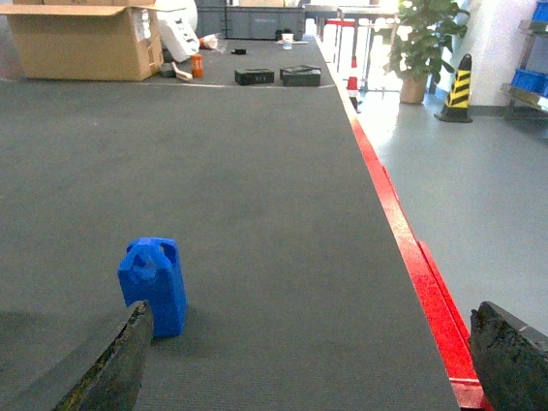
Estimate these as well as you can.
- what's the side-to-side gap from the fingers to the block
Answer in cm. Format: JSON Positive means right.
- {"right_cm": -11.2}
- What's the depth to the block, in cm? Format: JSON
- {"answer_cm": 33.1}
